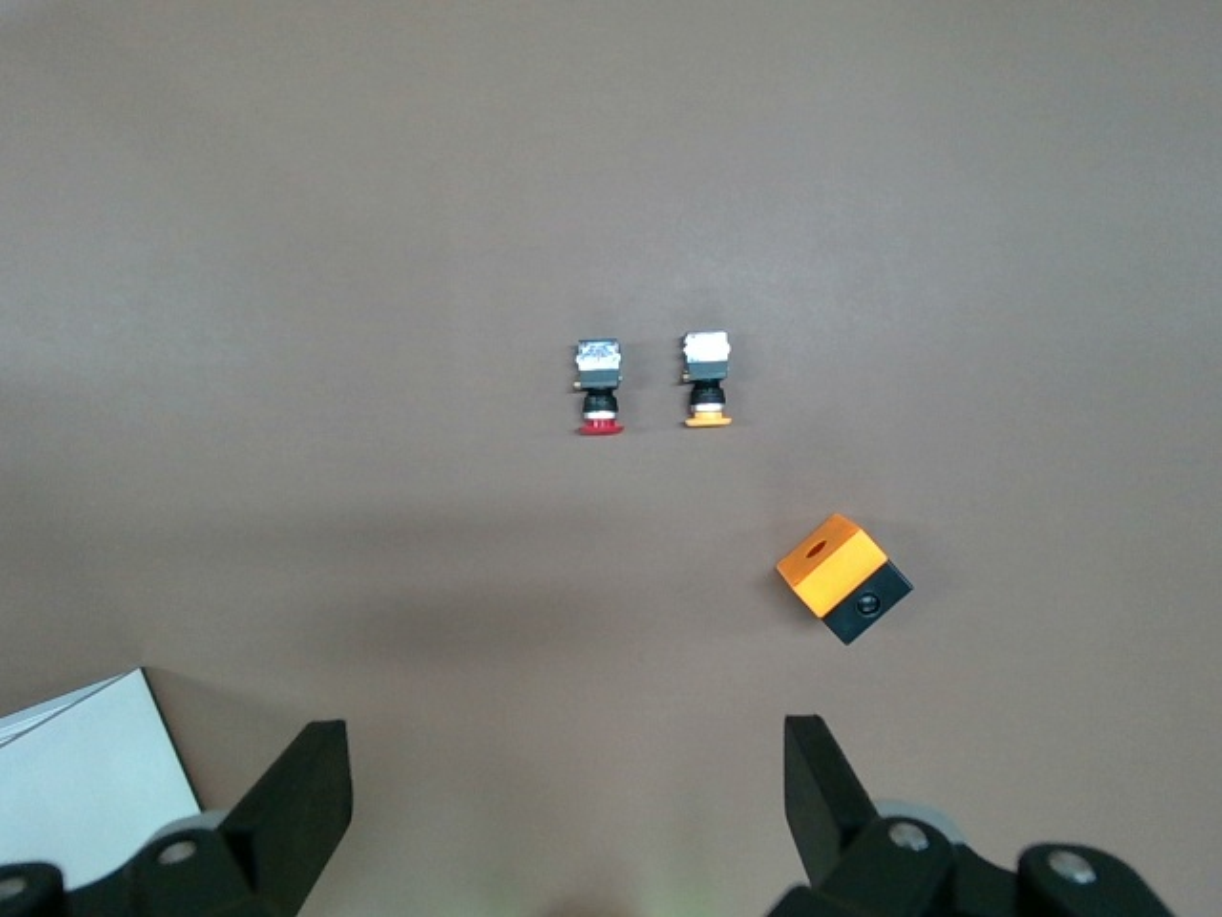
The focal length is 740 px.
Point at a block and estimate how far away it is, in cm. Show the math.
Location: (837, 572)
Endpoints: (808, 537), (879, 617)
Size in the image = √((879 − 808)² + (617 − 537)²) = 107 px
Real size ≈ 8.8 cm
Depth = focal length × real size / size in the image = 740 × 8.8 / 107 = 60.9 cm
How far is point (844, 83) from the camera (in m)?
0.61
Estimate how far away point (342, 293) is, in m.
0.64
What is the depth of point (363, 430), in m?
0.65
